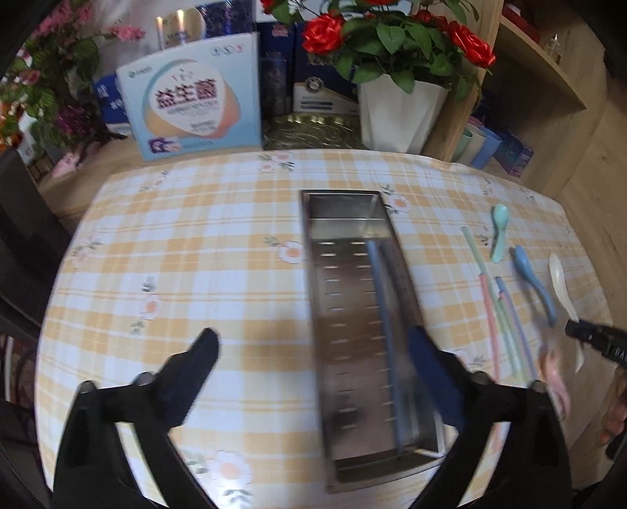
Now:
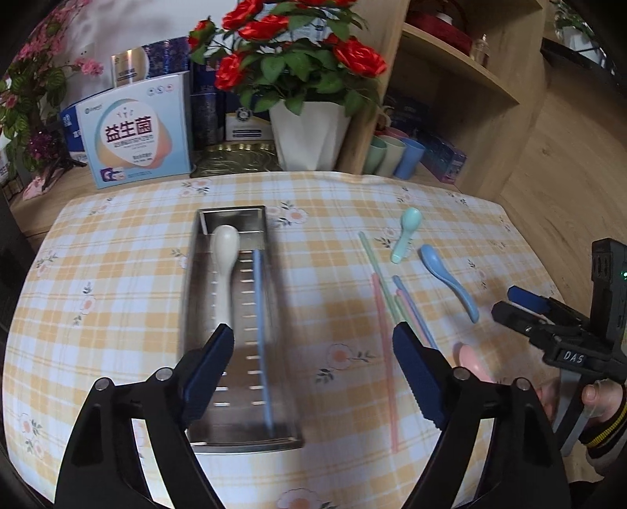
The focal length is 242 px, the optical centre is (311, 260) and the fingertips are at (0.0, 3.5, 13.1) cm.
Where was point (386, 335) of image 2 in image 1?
[494, 338]
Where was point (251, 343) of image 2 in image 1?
[380, 354]
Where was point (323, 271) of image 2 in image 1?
[438, 269]
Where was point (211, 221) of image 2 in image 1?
[316, 203]
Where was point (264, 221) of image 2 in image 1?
[382, 209]
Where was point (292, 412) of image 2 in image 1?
[435, 425]
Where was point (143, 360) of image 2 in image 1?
[245, 383]
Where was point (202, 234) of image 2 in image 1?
[306, 219]
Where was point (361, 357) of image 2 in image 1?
[477, 362]
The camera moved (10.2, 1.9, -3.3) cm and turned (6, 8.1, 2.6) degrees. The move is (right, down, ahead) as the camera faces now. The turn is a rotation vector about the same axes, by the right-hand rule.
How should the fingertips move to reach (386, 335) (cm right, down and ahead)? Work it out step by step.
Same point in image 1: (494, 338)
Lens distortion: too large to triangulate
Depth by eye: about 26.5 cm
Right of the camera: about 8.7 cm
Down from the camera: about 8.9 cm
From the fingertips = (right, down, depth) - fingertips = (8.7, 8.9, 26.5) - (0.0, 3.5, 13.1) = (8.7, 5.4, 13.4) cm
Would closing now pinch that exact spot? no
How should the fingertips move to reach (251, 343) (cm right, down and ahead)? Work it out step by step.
Same point in image 1: (380, 354)
Lens distortion: too large to triangulate
Depth by eye: about 23.5 cm
Right of the camera: about -6.3 cm
Down from the camera: about 8.7 cm
From the fingertips = (right, down, depth) - fingertips = (-6.3, 8.7, 23.5) - (0.0, 3.5, 13.1) = (-6.3, 5.2, 10.4) cm
Would closing now pinch that exact spot? no
